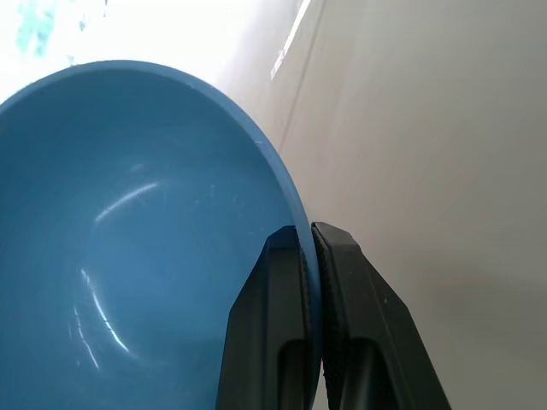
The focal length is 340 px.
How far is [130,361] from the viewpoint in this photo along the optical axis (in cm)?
13.2

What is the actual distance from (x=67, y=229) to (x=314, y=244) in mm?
113

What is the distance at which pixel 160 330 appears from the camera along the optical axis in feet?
0.431

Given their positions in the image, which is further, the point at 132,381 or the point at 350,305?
the point at 132,381

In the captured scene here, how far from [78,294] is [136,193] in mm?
49

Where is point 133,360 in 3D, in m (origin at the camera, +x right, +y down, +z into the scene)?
(-0.055, 0.061, 0.132)

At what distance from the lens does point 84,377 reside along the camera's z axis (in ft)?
0.429

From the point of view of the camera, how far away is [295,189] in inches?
3.10

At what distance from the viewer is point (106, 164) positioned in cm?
13.0

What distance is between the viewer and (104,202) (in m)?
0.138

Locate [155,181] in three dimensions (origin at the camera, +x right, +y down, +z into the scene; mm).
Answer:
(-47, -10, 133)

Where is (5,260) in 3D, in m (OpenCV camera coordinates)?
(-0.106, 0.021, 0.132)

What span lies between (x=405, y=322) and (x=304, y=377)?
2.2cm

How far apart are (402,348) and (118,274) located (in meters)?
0.115

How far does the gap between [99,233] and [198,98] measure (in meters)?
0.083

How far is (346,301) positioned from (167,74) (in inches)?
2.73

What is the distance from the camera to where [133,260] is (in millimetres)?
134

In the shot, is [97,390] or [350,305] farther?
[97,390]

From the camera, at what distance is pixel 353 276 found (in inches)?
2.66

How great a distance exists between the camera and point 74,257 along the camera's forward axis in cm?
14.0

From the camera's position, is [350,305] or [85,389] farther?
[85,389]
